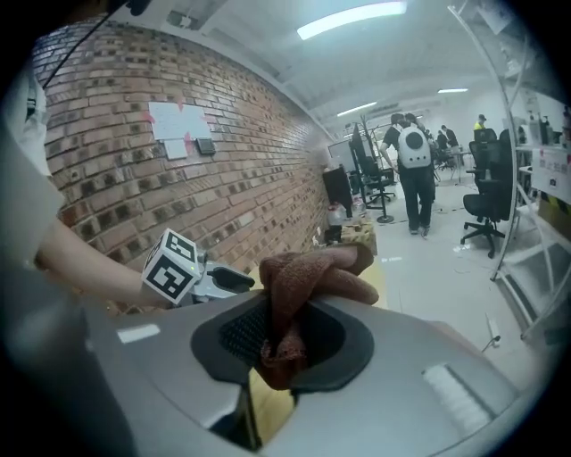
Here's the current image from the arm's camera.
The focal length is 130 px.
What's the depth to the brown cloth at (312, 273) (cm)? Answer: The brown cloth at (312, 273) has a depth from the camera of 8.5 centimeters.
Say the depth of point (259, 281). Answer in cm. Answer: Point (259, 281) appears at a camera distance of 59.3 centimeters.
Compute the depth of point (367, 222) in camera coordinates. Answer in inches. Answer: Point (367, 222) lies at roughly 63.5 inches from the camera.
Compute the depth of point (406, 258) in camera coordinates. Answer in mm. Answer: The camera is separated from point (406, 258) by 1145 millimeters.
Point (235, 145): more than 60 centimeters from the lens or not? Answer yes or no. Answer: Yes
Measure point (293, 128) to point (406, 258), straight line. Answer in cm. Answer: Going straight from point (293, 128) to point (406, 258) covers 211.0 centimeters.
